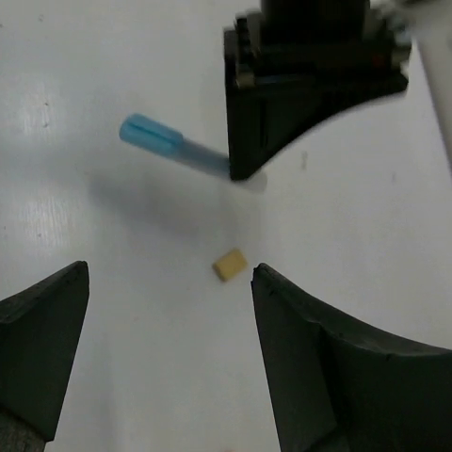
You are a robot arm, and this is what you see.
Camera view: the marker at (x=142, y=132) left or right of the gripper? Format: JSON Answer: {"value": "left"}
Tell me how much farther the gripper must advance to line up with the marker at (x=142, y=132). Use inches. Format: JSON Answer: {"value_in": 5.4}
